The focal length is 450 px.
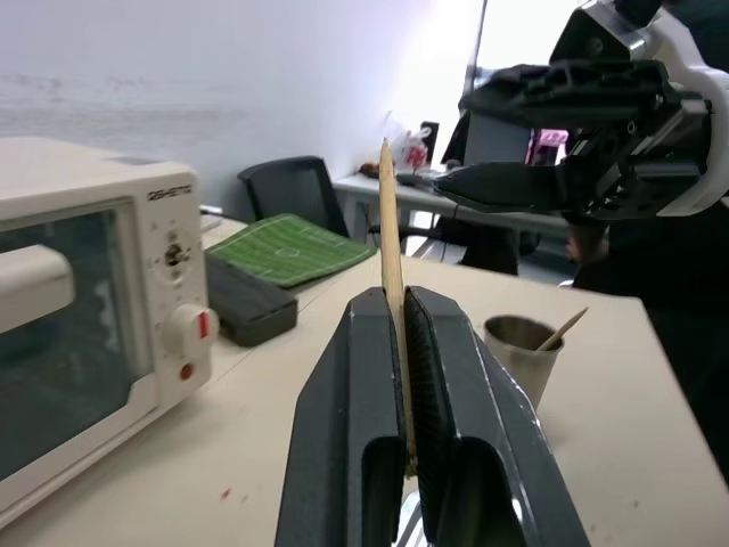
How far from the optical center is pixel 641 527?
298mm

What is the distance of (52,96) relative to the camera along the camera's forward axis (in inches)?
25.03

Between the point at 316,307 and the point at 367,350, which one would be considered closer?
the point at 367,350

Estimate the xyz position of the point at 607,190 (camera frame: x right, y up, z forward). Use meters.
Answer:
(0.116, 0.040, 0.208)

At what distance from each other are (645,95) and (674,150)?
34 millimetres

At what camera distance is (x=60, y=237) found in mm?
232

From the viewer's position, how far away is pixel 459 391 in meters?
0.064

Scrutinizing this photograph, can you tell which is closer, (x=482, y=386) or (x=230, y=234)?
(x=482, y=386)

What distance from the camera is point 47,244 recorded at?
0.226 meters

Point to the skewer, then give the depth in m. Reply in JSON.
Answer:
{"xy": [388, 228], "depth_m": 0.117}

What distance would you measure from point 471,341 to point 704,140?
19.3 centimetres

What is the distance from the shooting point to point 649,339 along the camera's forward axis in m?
0.572

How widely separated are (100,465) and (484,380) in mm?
321

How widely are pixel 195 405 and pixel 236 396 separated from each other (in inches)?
1.31

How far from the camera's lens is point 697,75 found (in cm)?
19.4

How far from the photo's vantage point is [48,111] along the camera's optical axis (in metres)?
0.634

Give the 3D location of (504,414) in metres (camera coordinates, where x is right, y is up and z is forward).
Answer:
(0.020, -0.019, 0.063)

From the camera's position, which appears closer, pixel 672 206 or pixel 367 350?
pixel 367 350
